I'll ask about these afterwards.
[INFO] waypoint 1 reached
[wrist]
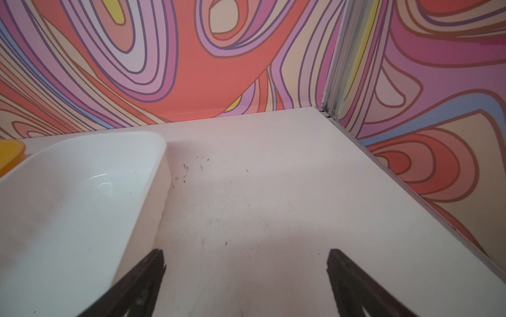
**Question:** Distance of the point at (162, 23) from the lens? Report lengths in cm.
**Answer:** 33.7cm

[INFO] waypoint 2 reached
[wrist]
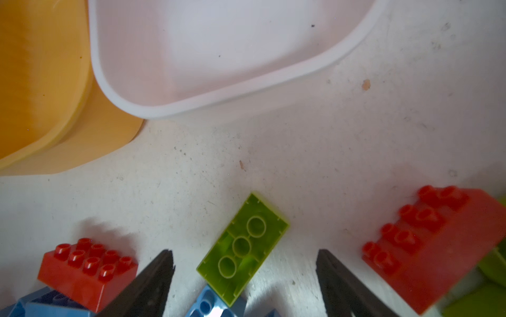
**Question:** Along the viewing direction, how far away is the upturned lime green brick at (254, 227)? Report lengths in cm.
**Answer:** 12.5cm

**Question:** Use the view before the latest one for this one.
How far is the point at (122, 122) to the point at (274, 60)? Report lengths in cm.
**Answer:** 38.0cm

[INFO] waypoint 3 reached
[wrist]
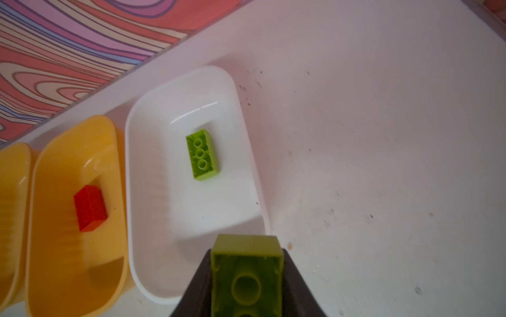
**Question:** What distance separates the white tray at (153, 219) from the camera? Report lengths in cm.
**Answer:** 23.3cm

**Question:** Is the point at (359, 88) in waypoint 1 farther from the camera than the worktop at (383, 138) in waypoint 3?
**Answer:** yep

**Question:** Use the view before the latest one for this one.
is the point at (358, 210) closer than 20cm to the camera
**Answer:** yep

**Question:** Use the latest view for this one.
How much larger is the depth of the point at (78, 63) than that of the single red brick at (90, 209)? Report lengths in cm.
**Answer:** 8.6cm

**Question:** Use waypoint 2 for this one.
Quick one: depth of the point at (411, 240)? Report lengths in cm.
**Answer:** 9.6cm

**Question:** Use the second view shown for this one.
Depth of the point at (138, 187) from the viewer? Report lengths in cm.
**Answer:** 16.6cm

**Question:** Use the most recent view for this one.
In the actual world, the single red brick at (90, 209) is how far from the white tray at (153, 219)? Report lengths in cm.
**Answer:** 13.0cm

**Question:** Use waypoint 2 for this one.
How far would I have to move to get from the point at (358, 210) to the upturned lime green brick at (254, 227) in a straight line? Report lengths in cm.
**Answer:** 7.4cm

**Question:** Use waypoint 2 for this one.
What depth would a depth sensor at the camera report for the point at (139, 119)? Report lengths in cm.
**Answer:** 15.8cm

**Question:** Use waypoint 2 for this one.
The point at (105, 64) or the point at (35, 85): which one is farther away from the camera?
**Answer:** the point at (35, 85)

